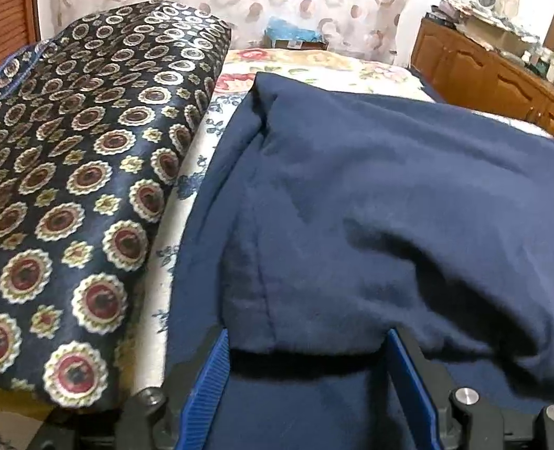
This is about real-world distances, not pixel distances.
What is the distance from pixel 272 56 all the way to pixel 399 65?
49.76 inches

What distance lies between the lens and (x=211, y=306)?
13.8 cm

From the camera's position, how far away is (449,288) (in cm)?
12.9

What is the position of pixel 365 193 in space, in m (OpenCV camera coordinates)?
(0.046, -0.017, 0.165)

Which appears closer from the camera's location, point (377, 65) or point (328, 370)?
point (328, 370)

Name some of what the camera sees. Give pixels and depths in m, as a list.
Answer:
- navy shirt (419, 227): 0.147 m
- sideboard (498, 70): 1.210 m

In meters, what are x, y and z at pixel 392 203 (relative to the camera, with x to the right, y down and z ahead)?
(0.059, -0.012, 0.160)

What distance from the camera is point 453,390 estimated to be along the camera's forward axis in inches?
2.63

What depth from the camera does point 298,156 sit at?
0.599ft

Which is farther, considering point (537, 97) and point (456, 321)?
point (537, 97)

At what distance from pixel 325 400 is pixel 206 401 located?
0.176 feet

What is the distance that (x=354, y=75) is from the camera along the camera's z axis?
113.3cm

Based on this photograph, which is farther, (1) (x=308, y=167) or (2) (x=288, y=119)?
(2) (x=288, y=119)

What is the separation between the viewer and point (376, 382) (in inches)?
4.70

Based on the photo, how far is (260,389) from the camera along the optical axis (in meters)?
0.12

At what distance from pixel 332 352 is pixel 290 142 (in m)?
0.12

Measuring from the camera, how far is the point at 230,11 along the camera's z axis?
158.8 cm

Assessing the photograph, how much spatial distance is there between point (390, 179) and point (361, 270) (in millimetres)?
70
